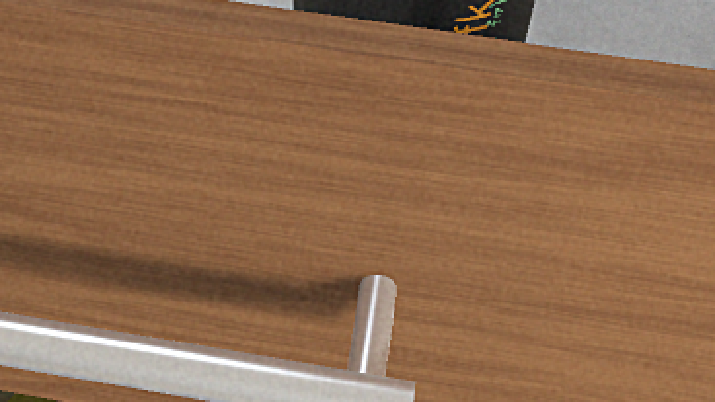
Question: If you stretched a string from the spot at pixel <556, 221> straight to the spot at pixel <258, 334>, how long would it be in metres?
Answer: 0.078 m

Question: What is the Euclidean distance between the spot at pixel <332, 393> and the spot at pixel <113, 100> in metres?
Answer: 0.072 m

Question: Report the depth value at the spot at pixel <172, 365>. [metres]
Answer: 0.283 m

